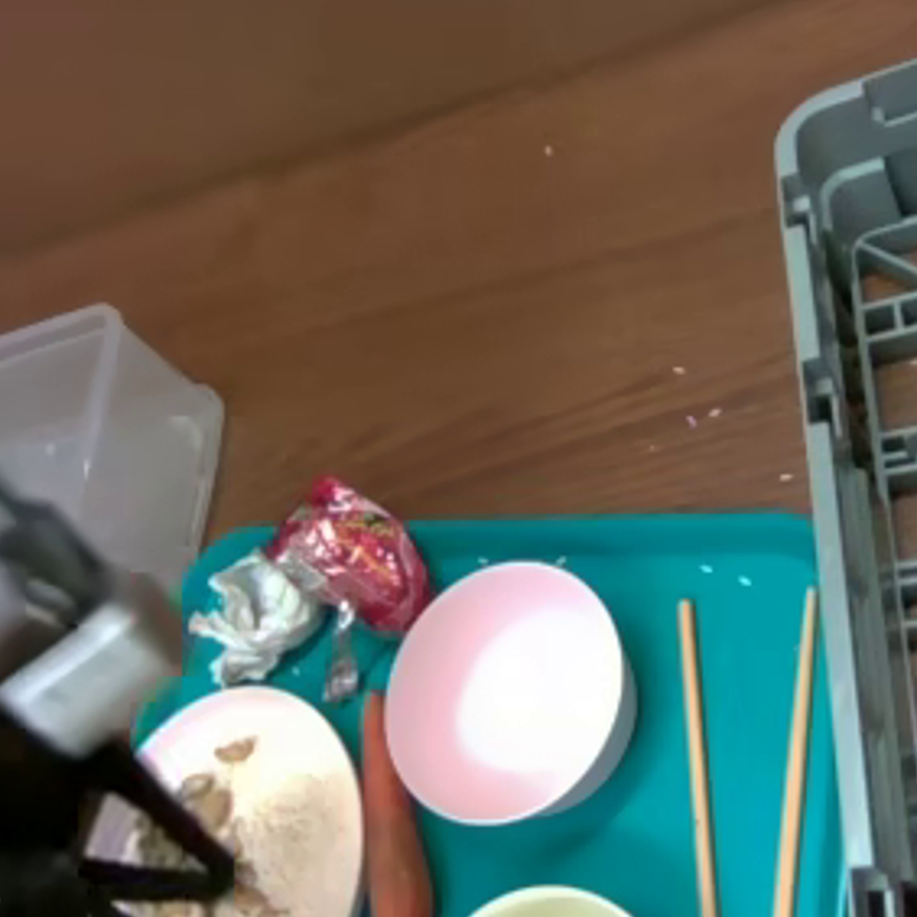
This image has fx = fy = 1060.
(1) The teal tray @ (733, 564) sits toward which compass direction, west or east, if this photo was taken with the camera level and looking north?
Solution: east
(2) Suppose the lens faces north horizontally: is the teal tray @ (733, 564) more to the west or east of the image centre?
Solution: east
